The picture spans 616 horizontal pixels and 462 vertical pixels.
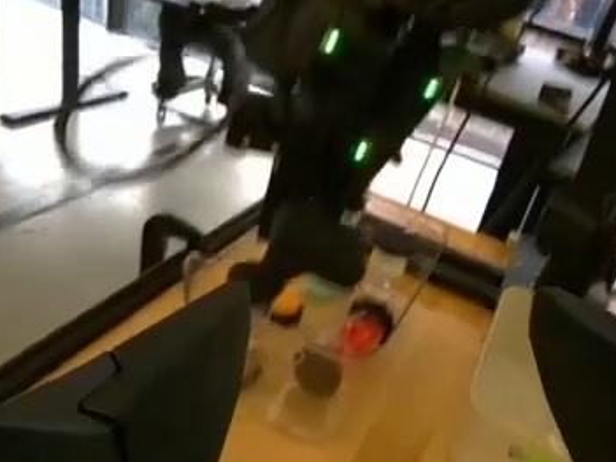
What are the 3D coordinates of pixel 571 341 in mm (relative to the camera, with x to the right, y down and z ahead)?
(42, 17, 88)

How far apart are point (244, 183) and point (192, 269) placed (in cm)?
211.7

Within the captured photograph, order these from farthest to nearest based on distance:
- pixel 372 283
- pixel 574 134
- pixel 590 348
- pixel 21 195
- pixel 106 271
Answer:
pixel 21 195 > pixel 106 271 > pixel 574 134 > pixel 372 283 > pixel 590 348

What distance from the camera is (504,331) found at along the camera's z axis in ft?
1.78

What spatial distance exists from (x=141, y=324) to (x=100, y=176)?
6.827 ft

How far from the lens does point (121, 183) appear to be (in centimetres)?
244.1

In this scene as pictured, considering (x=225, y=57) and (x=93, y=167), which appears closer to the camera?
(x=93, y=167)

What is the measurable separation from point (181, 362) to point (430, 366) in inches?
20.96

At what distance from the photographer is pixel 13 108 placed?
2.80 metres

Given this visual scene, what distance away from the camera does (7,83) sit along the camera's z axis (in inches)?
119.71

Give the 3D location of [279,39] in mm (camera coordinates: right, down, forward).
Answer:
(-17, -115, 339)

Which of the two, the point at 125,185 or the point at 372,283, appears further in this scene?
the point at 125,185

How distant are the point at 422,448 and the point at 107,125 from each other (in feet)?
9.07

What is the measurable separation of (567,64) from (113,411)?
4.750 feet

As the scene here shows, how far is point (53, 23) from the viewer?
152.82 inches

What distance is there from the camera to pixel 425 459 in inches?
18.72

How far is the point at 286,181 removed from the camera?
400mm

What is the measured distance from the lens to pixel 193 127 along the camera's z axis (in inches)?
123.46

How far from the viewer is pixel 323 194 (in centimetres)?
39.7

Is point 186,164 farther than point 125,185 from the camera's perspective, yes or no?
Yes

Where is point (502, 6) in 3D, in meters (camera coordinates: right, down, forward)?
(0.115, -0.132, 0.323)

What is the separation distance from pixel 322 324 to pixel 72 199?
75.98 inches

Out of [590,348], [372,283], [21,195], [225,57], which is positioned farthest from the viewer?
[225,57]
